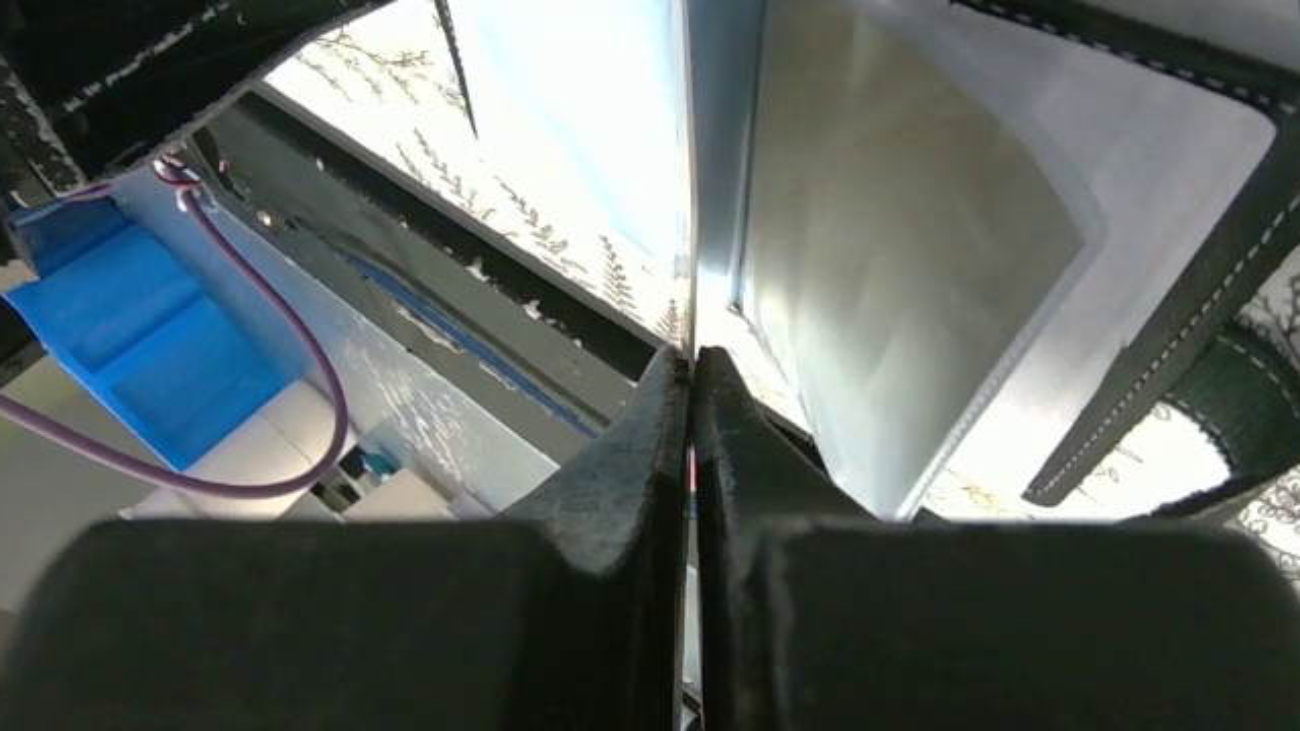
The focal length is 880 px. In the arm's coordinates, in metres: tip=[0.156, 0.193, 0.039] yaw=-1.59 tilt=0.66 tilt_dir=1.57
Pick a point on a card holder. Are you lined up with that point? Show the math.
Card holder: at (998, 183)
Going straight down, the gripper lands at: (787, 260)
Offset right in the image ~ 0.030 m
Offset up in the image ~ 0.039 m
Image right, in the arm's axes = (cos(yaw), sin(yaw)) = (cos(-1.59), sin(-1.59)) = (-0.019, -1.000)
Image up, in the arm's axes = (-sin(yaw), cos(yaw)) = (1.000, -0.019)
Move = offset right * image right + offset up * image up = 0.030 * (-0.019, -1.000) + 0.039 * (1.000, -0.019) = (0.038, -0.031) m
New position = tip + move = (0.156, 0.193) + (0.038, -0.031) = (0.194, 0.162) m
Length of the move = sqrt(0.038**2 + (-0.031)**2) = 0.049 m
Lined up (within 0.02 m)? 0.049 >= 0.02, so no
